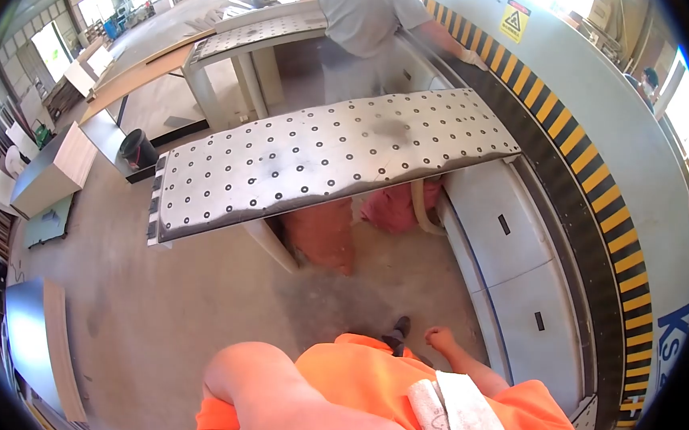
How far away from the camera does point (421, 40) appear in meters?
1.157

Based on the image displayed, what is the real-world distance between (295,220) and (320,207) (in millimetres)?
165

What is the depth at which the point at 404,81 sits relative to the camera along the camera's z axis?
4.726ft

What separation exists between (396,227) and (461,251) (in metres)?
0.456

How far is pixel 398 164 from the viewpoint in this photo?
0.727m

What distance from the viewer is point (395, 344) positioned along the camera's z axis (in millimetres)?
582

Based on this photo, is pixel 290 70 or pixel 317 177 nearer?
pixel 317 177

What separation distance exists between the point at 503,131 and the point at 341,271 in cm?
115.3

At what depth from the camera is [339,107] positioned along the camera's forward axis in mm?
850

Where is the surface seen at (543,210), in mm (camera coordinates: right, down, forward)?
(790, -2, 735)

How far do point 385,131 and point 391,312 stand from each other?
107.9 cm

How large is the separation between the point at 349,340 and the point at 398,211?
3.182 ft

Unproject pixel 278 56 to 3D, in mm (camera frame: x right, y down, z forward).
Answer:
(-586, -1423, 1814)

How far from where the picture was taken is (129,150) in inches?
68.69

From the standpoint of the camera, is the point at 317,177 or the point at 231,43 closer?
the point at 317,177

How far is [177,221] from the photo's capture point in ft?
2.125

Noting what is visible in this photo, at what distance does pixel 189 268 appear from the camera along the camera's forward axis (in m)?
1.446

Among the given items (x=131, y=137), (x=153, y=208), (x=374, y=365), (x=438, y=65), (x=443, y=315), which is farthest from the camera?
(x=131, y=137)

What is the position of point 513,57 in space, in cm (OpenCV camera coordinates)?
(89.7, -79.6, 84.6)

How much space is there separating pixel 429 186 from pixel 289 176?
0.812m

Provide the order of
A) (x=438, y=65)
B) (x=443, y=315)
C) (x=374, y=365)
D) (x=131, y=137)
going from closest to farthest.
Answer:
(x=374, y=365), (x=438, y=65), (x=443, y=315), (x=131, y=137)

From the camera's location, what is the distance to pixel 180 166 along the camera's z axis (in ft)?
2.431

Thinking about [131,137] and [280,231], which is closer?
[280,231]
